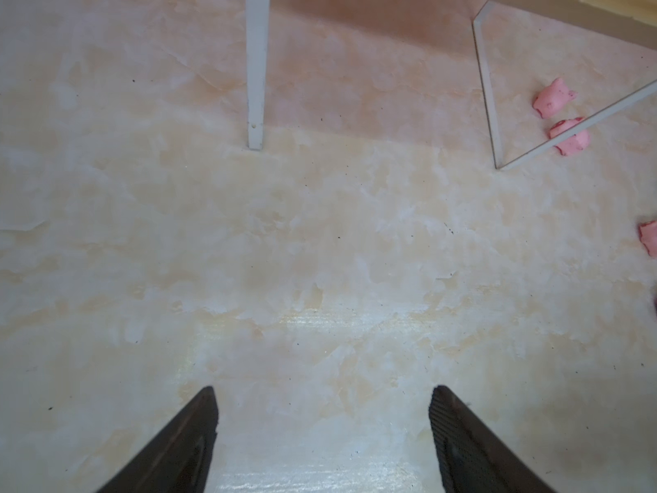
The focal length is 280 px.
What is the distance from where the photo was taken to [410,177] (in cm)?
29.3

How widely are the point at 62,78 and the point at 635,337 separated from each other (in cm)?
63.4

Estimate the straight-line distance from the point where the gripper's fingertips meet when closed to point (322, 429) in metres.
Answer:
0.154

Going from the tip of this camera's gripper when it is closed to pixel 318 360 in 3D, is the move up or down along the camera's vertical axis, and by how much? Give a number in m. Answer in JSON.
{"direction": "down", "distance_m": 0.039}

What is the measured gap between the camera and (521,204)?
32.8cm

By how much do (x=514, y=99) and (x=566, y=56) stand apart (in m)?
0.150

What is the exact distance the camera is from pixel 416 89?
1.047 ft

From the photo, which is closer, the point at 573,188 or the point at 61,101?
the point at 61,101

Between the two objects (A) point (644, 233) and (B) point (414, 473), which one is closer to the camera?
(B) point (414, 473)

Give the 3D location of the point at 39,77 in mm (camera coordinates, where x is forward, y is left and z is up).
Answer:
(216, 232, 127)

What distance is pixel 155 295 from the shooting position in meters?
0.209

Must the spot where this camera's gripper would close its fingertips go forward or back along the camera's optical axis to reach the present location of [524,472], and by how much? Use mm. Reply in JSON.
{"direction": "back", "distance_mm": 34}

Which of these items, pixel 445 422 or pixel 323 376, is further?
pixel 323 376

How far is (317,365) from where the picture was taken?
231 millimetres

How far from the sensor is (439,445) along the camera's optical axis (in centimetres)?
8.9

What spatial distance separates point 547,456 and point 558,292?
0.154 metres

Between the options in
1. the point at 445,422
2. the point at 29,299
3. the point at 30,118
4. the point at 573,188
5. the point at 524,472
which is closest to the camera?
the point at 524,472

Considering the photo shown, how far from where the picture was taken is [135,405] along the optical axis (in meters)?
0.193

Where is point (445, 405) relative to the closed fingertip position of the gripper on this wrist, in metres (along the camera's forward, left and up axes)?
(-0.010, -0.037, 0.004)

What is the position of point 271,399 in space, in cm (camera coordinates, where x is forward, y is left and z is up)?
(21.6, 4.4, -11.1)

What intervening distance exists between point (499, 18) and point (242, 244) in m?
0.462

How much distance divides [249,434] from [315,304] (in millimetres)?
102

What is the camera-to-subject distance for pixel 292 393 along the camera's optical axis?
0.221m

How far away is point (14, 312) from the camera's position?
0.184 metres

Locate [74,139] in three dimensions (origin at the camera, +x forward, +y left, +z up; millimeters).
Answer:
(214, 201, 79)

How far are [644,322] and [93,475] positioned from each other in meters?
0.562

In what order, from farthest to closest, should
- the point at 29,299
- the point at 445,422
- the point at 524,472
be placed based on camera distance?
the point at 29,299
the point at 445,422
the point at 524,472
